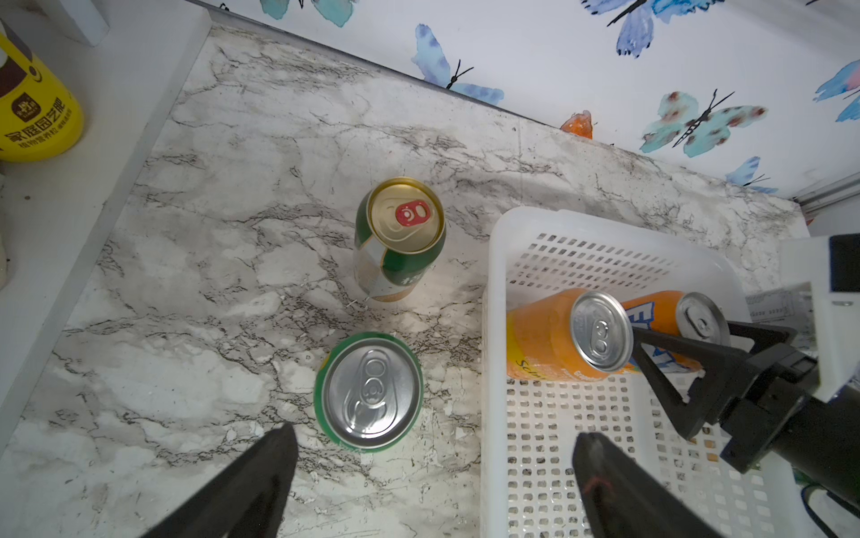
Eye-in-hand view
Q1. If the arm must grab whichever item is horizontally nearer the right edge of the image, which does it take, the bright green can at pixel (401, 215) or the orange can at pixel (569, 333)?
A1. the orange can

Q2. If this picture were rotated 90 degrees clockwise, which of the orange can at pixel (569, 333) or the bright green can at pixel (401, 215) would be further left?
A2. the orange can

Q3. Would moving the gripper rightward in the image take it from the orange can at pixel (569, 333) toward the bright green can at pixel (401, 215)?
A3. no

